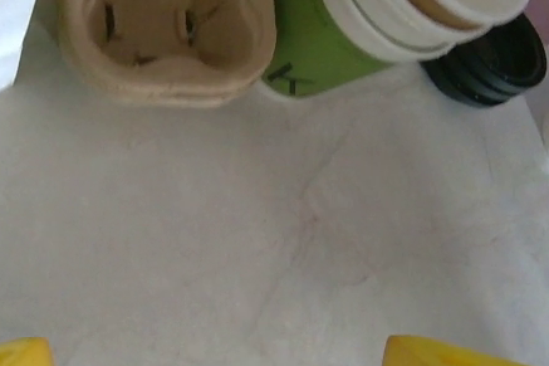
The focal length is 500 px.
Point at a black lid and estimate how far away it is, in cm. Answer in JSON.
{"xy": [491, 66], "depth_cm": 34.9}
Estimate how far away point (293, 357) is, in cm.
29.4
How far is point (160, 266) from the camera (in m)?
0.269
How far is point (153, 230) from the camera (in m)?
0.271
